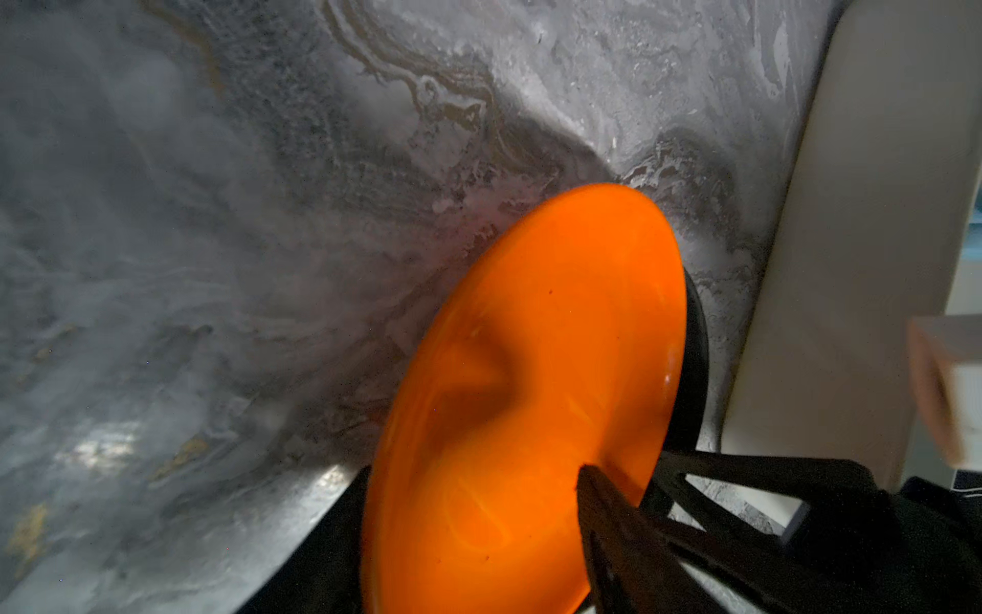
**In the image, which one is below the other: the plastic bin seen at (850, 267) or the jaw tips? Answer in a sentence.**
The jaw tips appear below the plastic bin seen at (850, 267) in the image.

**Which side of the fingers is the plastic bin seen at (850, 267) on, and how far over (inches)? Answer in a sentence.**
With respect to the gripper tips, the lateral displacement of the plastic bin seen at (850, 267) is 7.6 in to the right.

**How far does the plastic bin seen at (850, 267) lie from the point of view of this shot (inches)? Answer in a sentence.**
The plastic bin seen at (850, 267) is at a depth of 7.0 in.

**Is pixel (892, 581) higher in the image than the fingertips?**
No.

